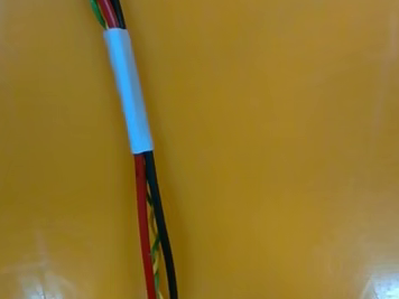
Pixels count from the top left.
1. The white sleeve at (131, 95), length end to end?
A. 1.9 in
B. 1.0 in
B
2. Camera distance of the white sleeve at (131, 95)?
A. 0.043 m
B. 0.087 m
B
